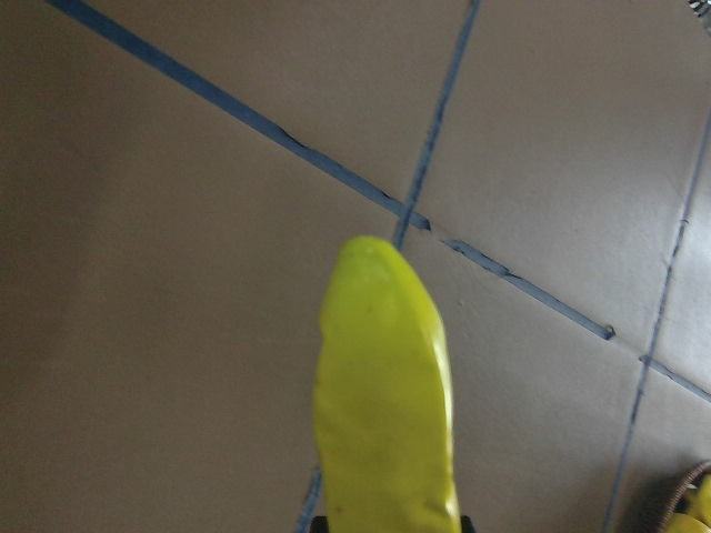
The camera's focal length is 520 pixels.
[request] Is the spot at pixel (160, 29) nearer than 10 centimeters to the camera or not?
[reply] no
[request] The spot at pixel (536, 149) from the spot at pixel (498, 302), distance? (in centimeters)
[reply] approx 14.2 centimeters
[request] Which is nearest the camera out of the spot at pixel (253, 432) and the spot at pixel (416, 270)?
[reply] That's the spot at pixel (253, 432).
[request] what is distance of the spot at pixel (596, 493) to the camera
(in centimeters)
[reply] Estimated at 55.8 centimeters.
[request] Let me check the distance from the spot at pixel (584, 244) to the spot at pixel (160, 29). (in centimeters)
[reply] I get 42.1 centimeters.
